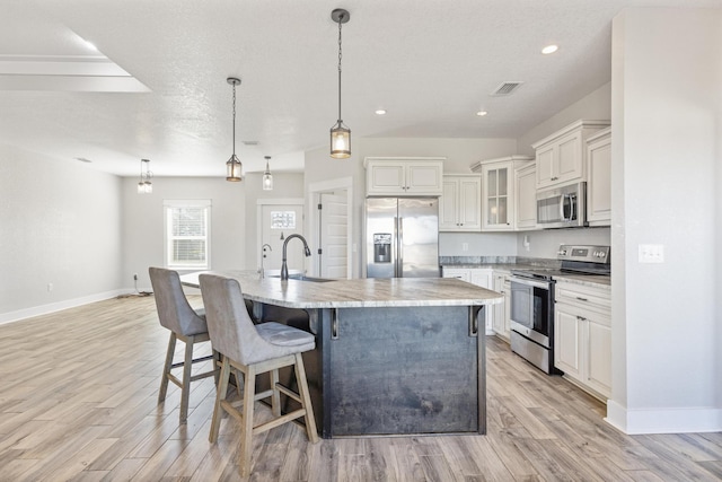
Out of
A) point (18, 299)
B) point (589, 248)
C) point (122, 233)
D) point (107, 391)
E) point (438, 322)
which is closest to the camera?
point (438, 322)

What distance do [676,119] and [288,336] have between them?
2724mm

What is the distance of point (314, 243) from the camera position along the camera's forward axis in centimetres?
584

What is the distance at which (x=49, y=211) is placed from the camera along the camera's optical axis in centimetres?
613

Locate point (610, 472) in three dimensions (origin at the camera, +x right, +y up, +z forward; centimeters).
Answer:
(128, -118, 191)

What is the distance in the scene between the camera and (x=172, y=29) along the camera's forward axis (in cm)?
251

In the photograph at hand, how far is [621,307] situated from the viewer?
7.75 feet

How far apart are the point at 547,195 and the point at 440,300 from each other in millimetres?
2523

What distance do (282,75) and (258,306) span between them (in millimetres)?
1955

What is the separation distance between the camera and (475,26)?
8.16ft

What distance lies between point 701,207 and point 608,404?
54.7 inches

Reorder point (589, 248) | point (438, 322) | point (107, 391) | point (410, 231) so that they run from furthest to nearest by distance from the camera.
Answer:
point (410, 231) → point (589, 248) → point (107, 391) → point (438, 322)

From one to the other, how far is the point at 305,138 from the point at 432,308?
3.66 m

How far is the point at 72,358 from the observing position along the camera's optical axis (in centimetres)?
379

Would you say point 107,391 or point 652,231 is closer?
point 652,231

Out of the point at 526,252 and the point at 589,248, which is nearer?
the point at 589,248

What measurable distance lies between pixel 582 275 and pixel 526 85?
5.86 feet

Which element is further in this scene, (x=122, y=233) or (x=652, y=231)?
(x=122, y=233)

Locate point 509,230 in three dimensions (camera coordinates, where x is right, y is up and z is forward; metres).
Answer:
(1.87, 0.13, 4.72)

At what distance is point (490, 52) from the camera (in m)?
2.83

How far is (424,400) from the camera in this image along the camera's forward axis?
2.25 m

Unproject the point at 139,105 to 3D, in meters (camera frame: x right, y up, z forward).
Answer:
(-2.33, 1.42, 3.93)

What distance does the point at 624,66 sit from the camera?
2.35m
